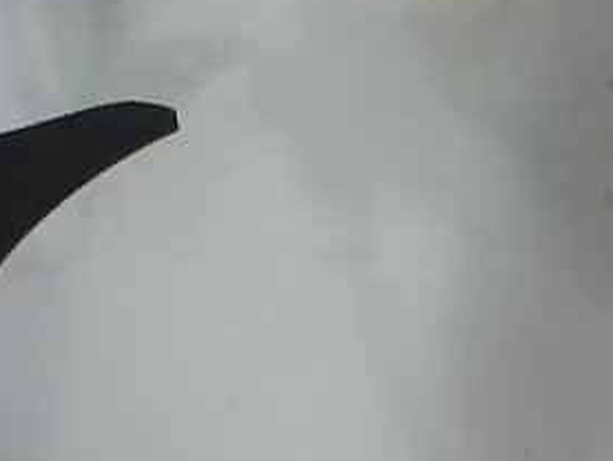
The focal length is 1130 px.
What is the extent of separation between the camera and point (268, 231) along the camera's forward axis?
15.14 inches

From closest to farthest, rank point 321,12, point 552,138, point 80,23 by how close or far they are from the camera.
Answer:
1. point 552,138
2. point 321,12
3. point 80,23

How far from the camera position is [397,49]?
34.4cm

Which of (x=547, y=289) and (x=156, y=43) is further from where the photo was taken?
(x=156, y=43)

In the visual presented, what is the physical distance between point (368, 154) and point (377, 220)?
21 mm

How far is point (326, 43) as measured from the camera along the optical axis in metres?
0.361

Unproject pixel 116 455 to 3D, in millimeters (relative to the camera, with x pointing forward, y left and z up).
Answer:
(446, 73, -87)

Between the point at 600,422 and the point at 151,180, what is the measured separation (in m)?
0.185

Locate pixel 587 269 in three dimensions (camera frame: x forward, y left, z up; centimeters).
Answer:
(31.2, -7.9, -1.1)

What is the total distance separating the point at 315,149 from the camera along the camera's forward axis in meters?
0.369

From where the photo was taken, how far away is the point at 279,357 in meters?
0.388

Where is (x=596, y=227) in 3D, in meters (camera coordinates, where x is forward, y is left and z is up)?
(0.309, -0.080, 0.001)

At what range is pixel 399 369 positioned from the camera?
1.173ft

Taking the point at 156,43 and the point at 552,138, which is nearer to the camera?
the point at 552,138

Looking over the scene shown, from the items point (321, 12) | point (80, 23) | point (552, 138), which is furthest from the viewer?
point (80, 23)

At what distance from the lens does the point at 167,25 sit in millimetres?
402

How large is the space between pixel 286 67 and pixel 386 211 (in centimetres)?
5.8

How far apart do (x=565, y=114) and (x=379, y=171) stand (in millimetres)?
66

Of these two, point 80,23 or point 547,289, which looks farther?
point 80,23

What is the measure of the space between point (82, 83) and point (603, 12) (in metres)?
0.205

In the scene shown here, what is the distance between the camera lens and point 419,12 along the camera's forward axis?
13.31 inches

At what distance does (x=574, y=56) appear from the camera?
30.8 cm

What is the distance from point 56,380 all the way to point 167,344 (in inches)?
2.56
